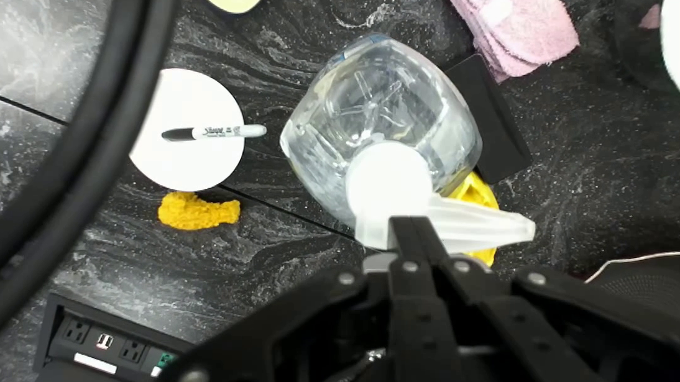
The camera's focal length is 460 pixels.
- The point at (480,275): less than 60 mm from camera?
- no
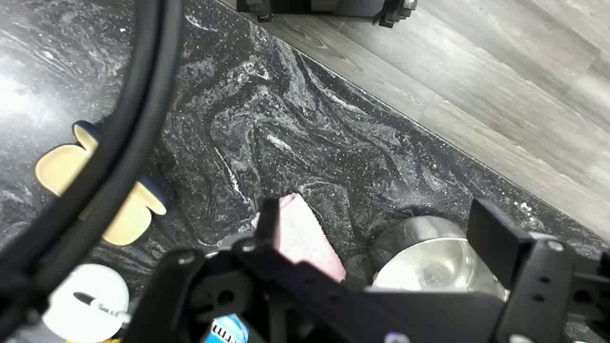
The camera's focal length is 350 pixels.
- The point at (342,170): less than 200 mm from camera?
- no
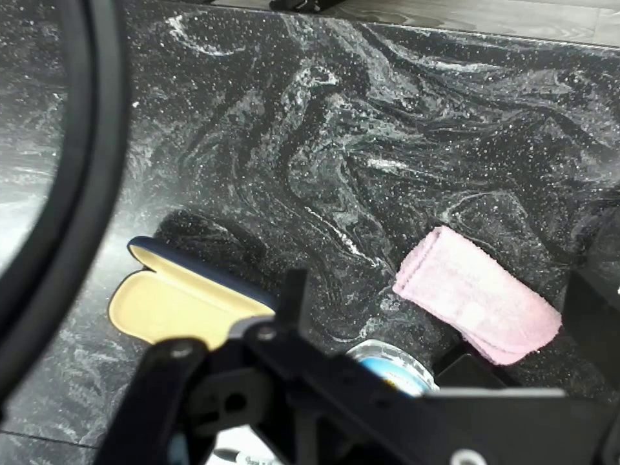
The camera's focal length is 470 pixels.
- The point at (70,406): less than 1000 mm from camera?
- yes
